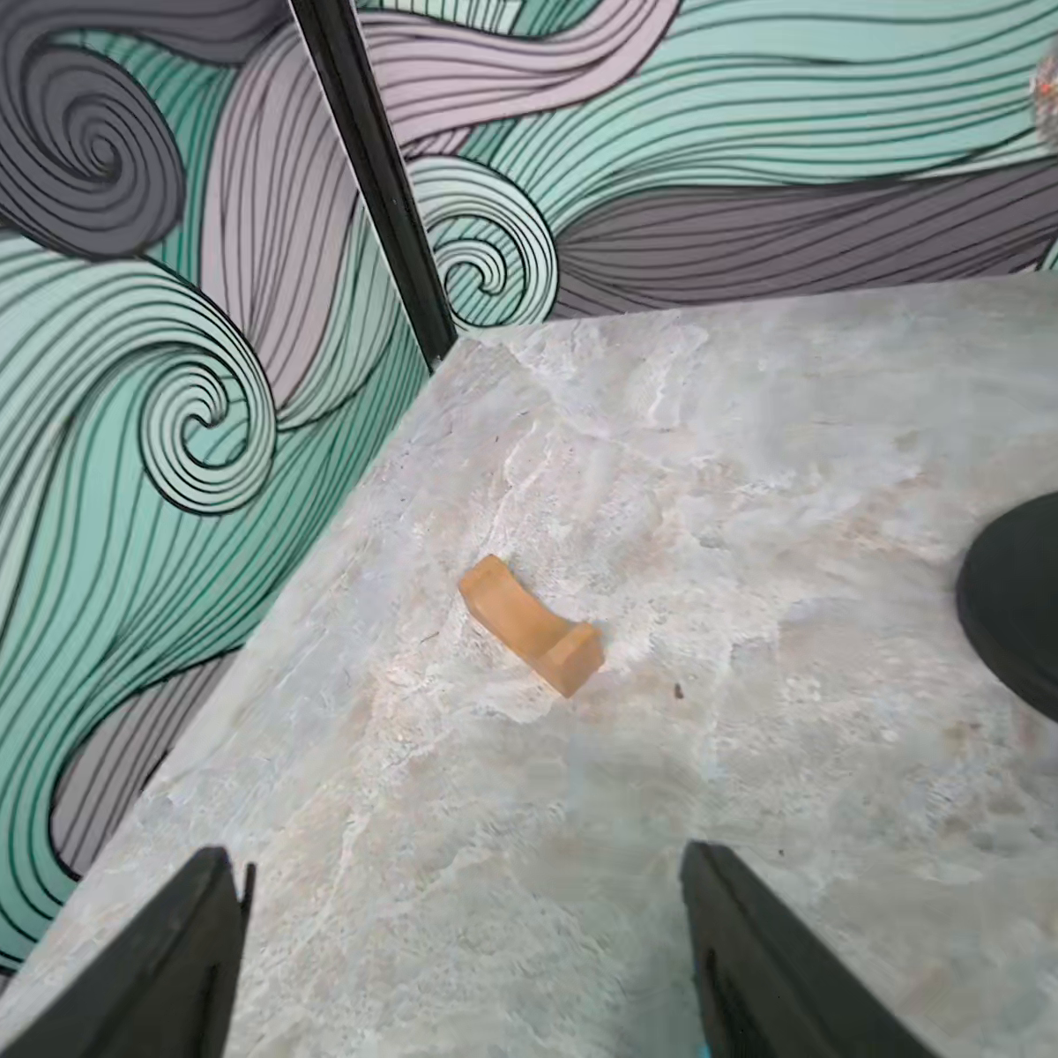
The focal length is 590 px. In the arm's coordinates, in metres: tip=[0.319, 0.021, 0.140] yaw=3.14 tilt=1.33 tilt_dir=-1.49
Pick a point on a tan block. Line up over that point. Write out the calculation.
Tan block: pixel (529, 626)
Spot straight below the gripper: below the image
Offset right in the image ≈ -0.004 m
Offset up in the image ≈ 0.153 m
Image right, in the arm's axes = (cos(yaw), sin(yaw)) = (cos(3.14), sin(3.14)) = (-1.000, 0.002)
Image up, in the arm's axes = (-sin(yaw), cos(yaw)) = (-0.002, -1.000)
Move = offset right * image right + offset up * image up = -0.004 * (-1.000, 0.002) + 0.153 * (-0.002, -1.000) = (0.004, -0.153) m
Target = tip + move = (0.319, 0.021) + (0.004, -0.153) = (0.323, -0.132) m
Length of the move = sqrt(0.004^2 + (-0.153)^2) = 0.153 m
Already lined up (within 0.02 m)? 0.153 >= 0.02, so no
